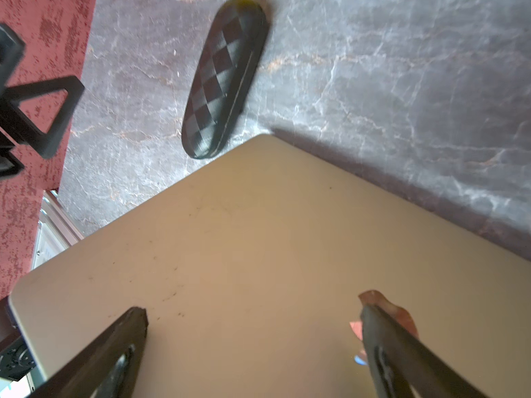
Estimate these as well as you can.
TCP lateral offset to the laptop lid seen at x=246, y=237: left 0.3 centimeters
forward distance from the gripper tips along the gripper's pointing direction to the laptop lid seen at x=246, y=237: 5.6 centimeters
